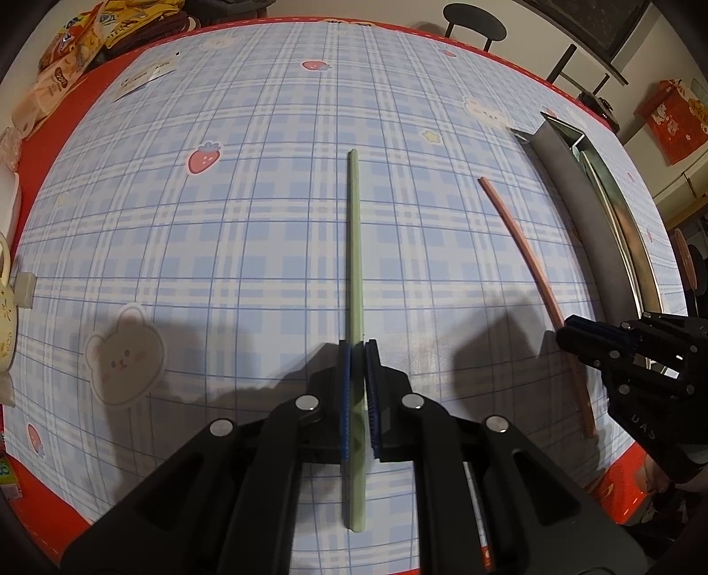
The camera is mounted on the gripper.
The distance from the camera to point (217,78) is 19 centimetres.
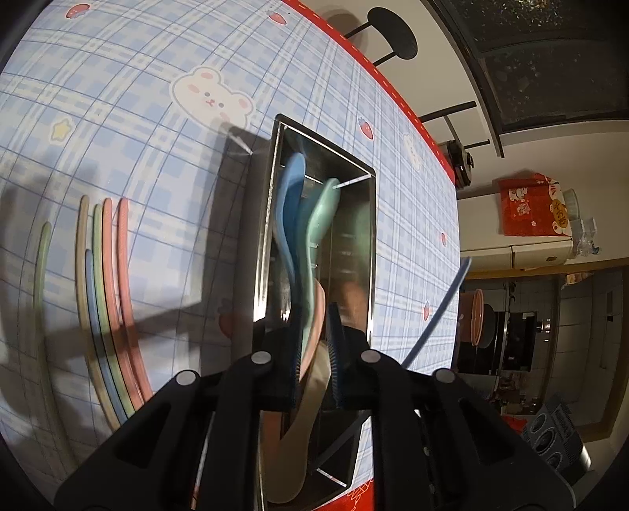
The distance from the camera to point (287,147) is 14 centimetres.
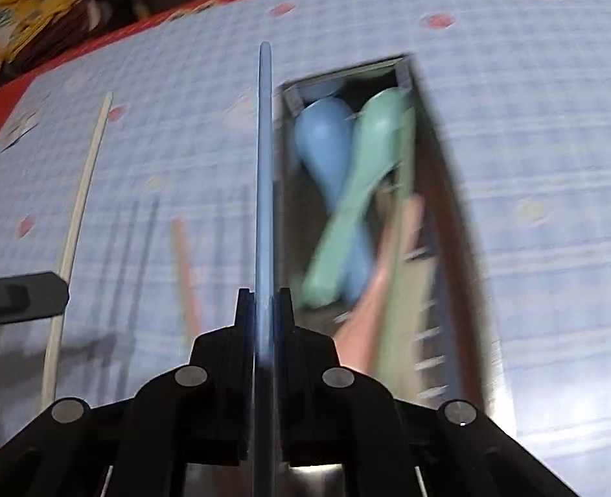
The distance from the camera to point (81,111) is 42 centimetres.
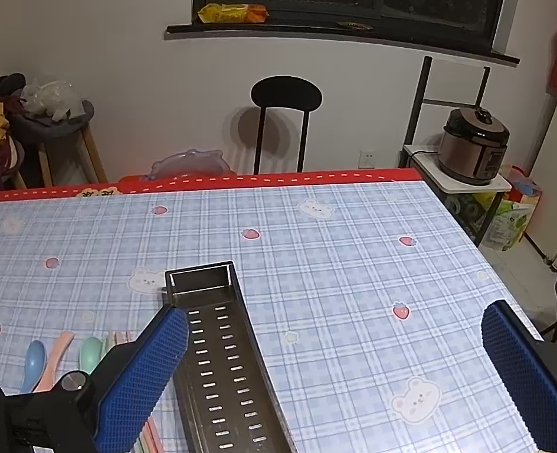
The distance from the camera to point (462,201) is 152 centimetres.
